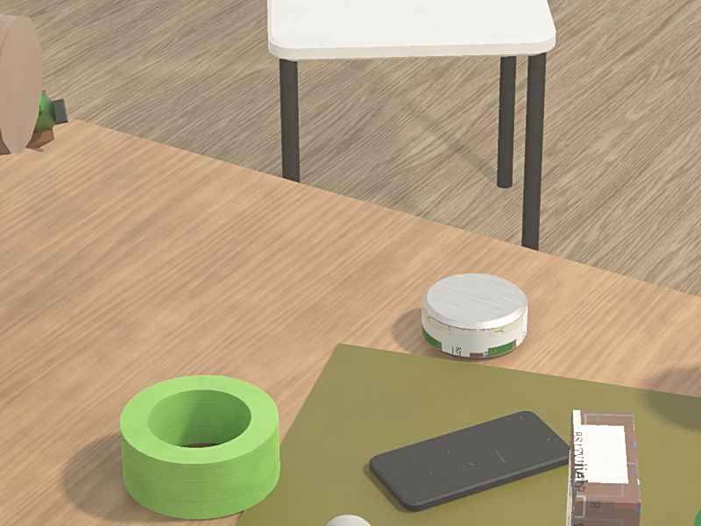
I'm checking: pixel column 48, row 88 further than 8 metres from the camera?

Nope.

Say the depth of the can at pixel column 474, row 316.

1.73 metres.

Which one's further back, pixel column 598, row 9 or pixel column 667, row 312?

Pixel column 598, row 9.

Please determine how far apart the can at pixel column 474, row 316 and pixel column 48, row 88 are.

2.61 metres.

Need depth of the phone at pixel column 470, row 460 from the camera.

1.60 metres.

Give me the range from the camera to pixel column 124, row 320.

1.79 metres.

